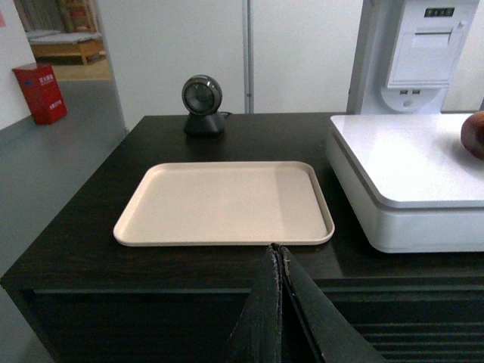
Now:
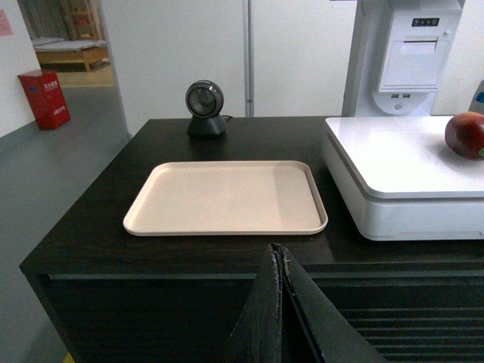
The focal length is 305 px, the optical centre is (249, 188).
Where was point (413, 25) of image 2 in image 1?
[425, 15]
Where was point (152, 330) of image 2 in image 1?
[146, 346]
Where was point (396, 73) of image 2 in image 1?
[406, 68]
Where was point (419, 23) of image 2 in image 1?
[432, 14]
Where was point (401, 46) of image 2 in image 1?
[413, 38]
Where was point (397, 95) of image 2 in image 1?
[406, 91]
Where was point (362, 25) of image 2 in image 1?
[370, 16]
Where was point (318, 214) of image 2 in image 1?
[324, 222]
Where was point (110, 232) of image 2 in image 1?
[100, 242]
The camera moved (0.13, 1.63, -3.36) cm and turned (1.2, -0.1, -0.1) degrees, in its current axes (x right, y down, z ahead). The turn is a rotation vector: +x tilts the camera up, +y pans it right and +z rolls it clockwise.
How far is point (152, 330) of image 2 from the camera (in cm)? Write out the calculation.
In image 1: (146, 346)
Lens distortion: small
Corrected for the turn = (146, 346) rotated by (-1.2, 0.1, 0.1) degrees = (145, 354)
Disparity in y = 354 - 330 = 24 px
Pixels from centre = 354 - 188 = 166 px
Depth = (focal length * move down - pixels from centre * move ahead) / disparity = (305 * 1.63 - 166 * (-3.36)) / 24 = (497.15 - (-557.76)) / 24 = 1054.91 / 24 = 44.0 cm
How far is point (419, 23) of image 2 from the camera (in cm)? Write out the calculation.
In image 1: (432, 14)
Lens distortion: small
Corrected for the turn = (432, 14) rotated by (-1.2, 0.1, 0.1) degrees = (431, 23)
Disparity in x = 431 - 419 = 12 px
Pixels from centre = 431 - 249 = 182 px
Depth = (focal length * move right - pixels from centre * move ahead) / disparity = (305 * 0.13 - 182 * (-3.36)) / 12 = (39.65 - (-611.52)) / 12 = 651.17 / 12 = 54.3 cm
